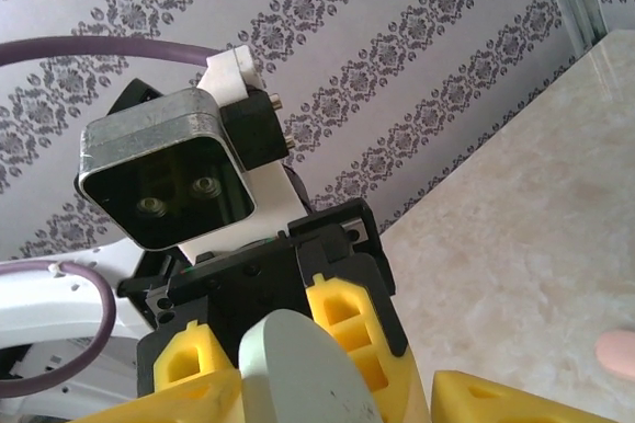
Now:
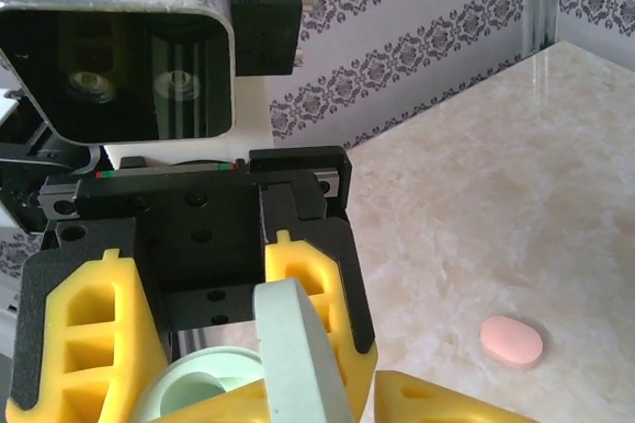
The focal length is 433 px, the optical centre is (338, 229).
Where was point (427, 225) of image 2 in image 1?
[515, 251]
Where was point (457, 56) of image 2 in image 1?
[507, 79]
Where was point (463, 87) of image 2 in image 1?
[522, 105]
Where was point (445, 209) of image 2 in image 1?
[530, 231]
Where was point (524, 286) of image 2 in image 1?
out of view
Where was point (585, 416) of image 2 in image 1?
out of view
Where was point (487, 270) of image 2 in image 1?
[590, 283]
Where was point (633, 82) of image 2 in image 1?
out of view
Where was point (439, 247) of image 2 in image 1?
[532, 271]
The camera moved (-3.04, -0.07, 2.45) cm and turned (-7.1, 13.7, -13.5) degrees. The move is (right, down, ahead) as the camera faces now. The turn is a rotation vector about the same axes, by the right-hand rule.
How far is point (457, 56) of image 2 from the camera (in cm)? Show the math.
Same point in image 1: (507, 79)
Lens distortion: small
Without the rotation = (507, 79) rotated by (7.1, -13.7, 13.5) degrees = (436, 61)
Shift in x = 436 - 457 = -21 px
Pixels from centre = 436 - 338 = 98 px
Depth = (focal length * move right - pixels from centre * move ahead) / shift = (433 * (-3.04) - 98 * 2.45) / (-21) = (-1316.32 - 240.1) / (-21) = -1556.42 / (-21) = 74.1 cm
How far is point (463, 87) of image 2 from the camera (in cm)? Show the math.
Same point in image 1: (522, 105)
Lens distortion: small
Without the rotation = (522, 105) rotated by (7.1, -13.7, 13.5) degrees = (443, 90)
Shift in x = 443 - 463 = -20 px
Pixels from centre = 443 - 338 = 105 px
Depth = (focal length * move right - pixels from centre * move ahead) / shift = (433 * (-3.04) - 105 * 2.45) / (-20) = (-1316.32 - 257.25) / (-20) = -1573.57 / (-20) = 78.7 cm
